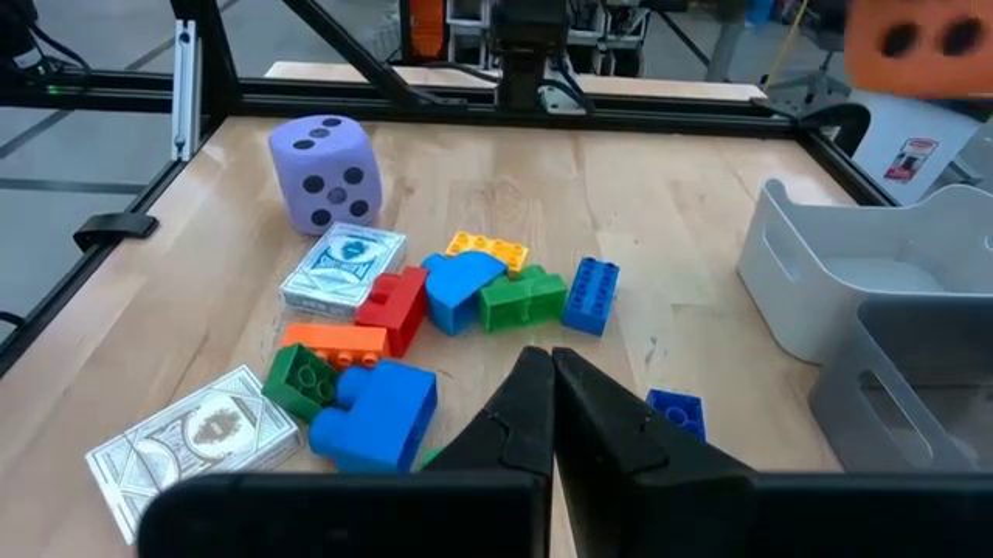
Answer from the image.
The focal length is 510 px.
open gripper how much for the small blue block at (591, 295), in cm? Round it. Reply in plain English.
The estimated width of the small blue block at (591, 295) is 3 centimeters.
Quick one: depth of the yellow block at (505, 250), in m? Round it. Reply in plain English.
The distance from the camera to the yellow block at (505, 250) is 0.41 meters.
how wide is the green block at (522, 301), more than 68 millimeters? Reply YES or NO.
NO
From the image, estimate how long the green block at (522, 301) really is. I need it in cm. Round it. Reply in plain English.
Based on the photo, the length of the green block at (522, 301) is estimated at 6 centimeters.
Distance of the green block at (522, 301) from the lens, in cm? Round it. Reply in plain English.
The green block at (522, 301) is at a depth of 37 centimeters.
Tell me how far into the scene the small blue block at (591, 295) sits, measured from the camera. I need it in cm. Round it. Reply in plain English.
The small blue block at (591, 295) lies at roughly 38 centimeters from the camera.
